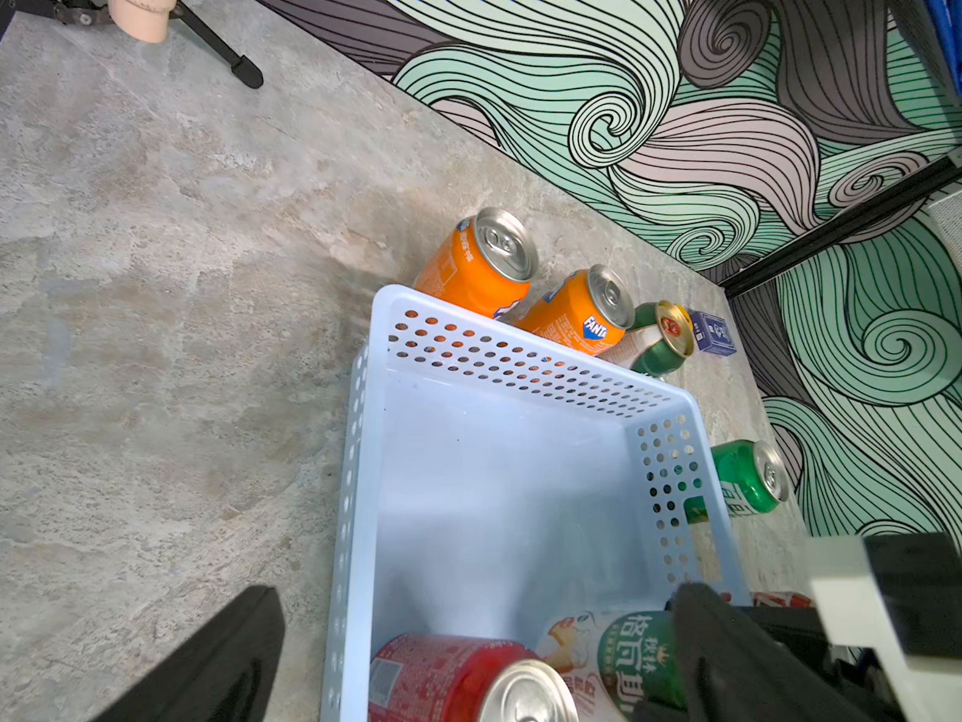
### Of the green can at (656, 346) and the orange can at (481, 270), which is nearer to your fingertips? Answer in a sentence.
The orange can sits closer.

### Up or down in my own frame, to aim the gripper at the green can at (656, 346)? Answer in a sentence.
In the end effector's frame, pointing straight at the green can at (656, 346) requires the gripper to move down.

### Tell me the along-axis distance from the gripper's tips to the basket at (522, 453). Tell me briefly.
9.0 inches along the approach axis.

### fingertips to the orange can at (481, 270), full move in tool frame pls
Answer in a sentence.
It's 0.1 inches to the right, 1.0 inches up and 7.8 inches forward.

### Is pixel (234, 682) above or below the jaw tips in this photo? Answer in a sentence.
Pixel (234, 682) appears below the jaw tips in the photo.

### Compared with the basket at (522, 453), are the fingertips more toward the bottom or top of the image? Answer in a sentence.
The fingertips are nearer the bottom of the image than the basket at (522, 453).

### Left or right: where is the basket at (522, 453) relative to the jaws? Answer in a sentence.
I'd say right.

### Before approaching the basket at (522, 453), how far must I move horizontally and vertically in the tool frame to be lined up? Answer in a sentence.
To line the gripper up with the basket at (522, 453) in its own frame, it should move 1.6 inches to the right and 5.2 inches down.

